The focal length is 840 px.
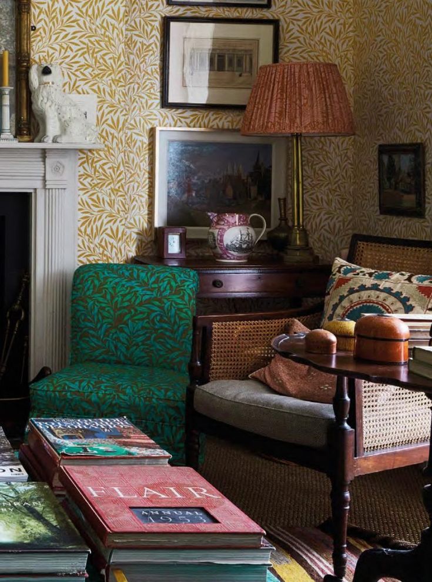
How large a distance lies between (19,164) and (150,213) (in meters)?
0.67

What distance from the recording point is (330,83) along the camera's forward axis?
362 centimetres

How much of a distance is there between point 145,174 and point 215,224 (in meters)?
0.51

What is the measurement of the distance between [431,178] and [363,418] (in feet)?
4.78

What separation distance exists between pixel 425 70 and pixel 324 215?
932 mm

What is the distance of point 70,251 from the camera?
381 cm

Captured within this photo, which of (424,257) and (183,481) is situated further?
(424,257)

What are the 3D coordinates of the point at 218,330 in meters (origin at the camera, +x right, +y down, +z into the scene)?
(0.01, 0.14, 2.97)

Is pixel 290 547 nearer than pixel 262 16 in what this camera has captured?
Yes

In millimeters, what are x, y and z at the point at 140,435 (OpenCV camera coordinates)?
(-151, 288, 1682)

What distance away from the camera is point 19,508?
4.19ft

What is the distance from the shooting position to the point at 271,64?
11.9ft

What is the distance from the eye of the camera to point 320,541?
8.68 ft

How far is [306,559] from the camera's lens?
249 centimetres

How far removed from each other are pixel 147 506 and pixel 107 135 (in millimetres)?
2800

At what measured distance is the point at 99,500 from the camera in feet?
4.11

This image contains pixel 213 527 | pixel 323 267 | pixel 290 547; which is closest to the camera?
pixel 213 527

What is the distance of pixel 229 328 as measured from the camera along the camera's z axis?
117 inches

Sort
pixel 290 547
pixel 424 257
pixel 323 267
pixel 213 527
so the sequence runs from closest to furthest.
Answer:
1. pixel 213 527
2. pixel 290 547
3. pixel 424 257
4. pixel 323 267

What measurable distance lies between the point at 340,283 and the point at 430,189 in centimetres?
73

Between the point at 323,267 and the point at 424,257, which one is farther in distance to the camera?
the point at 323,267

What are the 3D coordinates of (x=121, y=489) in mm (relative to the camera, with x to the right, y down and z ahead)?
(-147, 310, 1312)

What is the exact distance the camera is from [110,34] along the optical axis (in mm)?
3775
